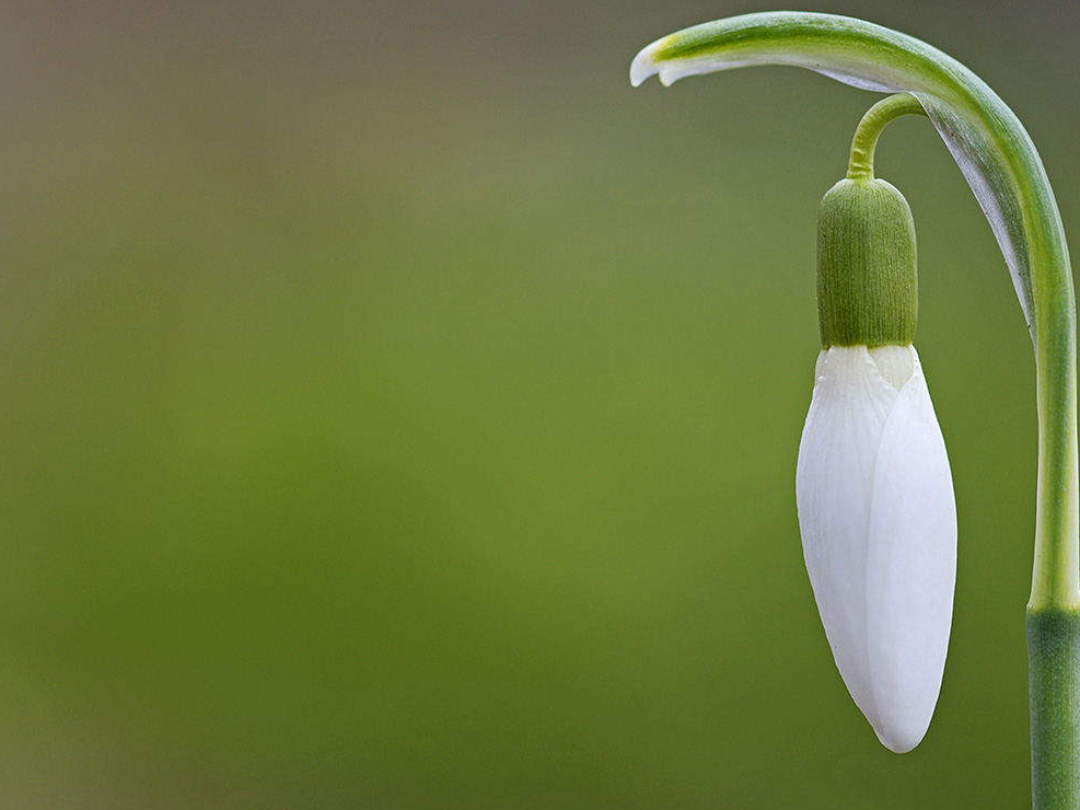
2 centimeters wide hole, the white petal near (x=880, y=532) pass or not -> yes
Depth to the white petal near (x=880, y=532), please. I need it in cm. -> That's 8.8 centimeters.
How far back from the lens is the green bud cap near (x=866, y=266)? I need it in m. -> Somewhere near 0.090 meters.
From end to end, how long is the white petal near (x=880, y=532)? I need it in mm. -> About 21 millimeters, I think.
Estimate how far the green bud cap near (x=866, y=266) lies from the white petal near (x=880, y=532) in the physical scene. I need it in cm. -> They're about 1.4 centimeters apart.
